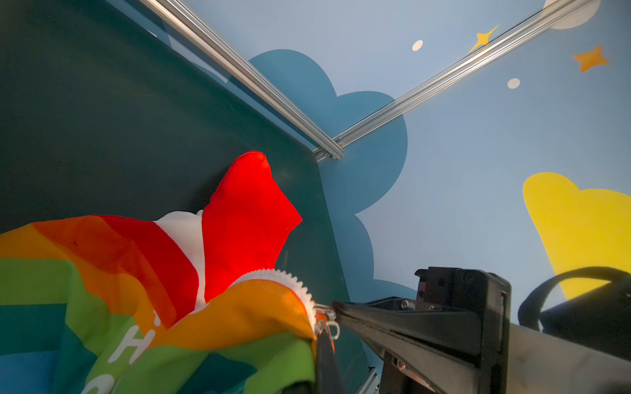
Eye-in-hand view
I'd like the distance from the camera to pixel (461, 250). The depth is 56.7 cm.
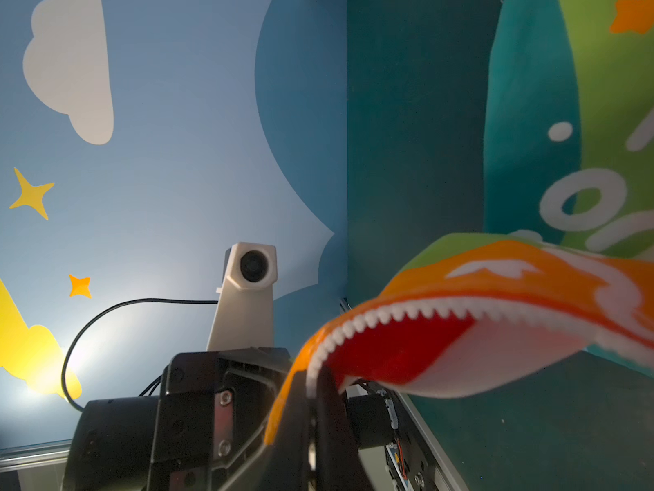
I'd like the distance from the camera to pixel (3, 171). The depth is 52.1 cm.
